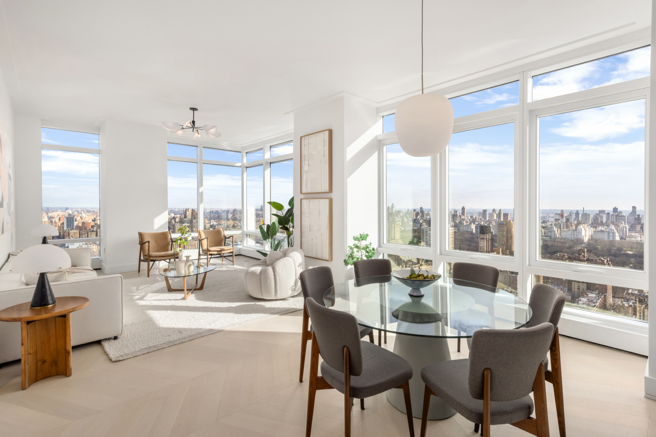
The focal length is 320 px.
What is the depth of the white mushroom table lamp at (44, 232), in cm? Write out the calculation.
Edges: (30, 234), (58, 233)
Actual size ~ 36.7 cm
Apparent size = sqrt((58 - 30)**2 + (234 - 233)**2) = 28 px
Distance from the camera = focal length * actual size / apparent size = 320 * 36.7 / 28 = 419.4 cm
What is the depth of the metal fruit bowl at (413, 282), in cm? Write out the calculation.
Edges: (391, 273), (440, 276)
Actual size ~ 34.6 cm
Apparent size = sqrt((440 - 391)**2 + (276 - 273)**2) = 49 px
Distance from the camera = focal length * actual size / apparent size = 320 * 34.6 / 49 = 226.0 cm
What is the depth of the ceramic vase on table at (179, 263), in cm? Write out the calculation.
Edges: (180, 251), (179, 275)
Actual size ~ 33.6 cm
Apparent size = sqrt((180 - 179)**2 + (275 - 251)**2) = 24 px
Distance from the camera = focal length * actual size / apparent size = 320 * 33.6 / 24 = 448.0 cm
